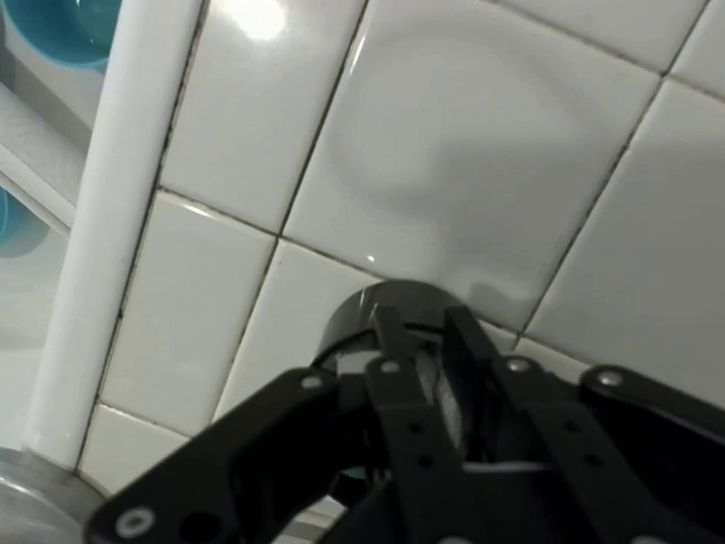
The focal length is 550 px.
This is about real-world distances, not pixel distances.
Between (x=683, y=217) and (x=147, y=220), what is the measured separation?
0.219 meters

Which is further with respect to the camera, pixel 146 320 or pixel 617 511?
pixel 146 320

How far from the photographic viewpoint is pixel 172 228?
23.7 cm

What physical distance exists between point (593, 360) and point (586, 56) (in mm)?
123

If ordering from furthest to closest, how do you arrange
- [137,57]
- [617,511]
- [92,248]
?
[92,248] > [137,57] > [617,511]

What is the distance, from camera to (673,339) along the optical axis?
0.785 ft

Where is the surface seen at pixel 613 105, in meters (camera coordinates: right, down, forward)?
(0.094, -0.062, 0.215)

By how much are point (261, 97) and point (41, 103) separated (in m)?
0.289

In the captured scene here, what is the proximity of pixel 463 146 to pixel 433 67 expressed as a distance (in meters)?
0.032

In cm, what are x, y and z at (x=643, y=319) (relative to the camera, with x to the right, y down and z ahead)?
(11.6, 2.0, 23.8)

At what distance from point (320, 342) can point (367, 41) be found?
0.119 meters

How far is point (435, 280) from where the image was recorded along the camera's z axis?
23.8cm

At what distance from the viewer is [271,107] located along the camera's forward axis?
0.221m

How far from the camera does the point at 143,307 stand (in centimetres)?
24.8

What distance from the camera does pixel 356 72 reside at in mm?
216

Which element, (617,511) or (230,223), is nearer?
(617,511)

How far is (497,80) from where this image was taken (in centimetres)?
21.4

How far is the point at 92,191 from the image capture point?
23.3 cm

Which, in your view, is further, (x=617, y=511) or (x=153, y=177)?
(x=153, y=177)

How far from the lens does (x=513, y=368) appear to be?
12.9 centimetres

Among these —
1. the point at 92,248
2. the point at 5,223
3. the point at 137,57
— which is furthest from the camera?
the point at 5,223

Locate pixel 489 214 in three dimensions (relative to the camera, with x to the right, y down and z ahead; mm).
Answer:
(51, -23, 229)

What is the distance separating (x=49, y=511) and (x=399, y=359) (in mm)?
220
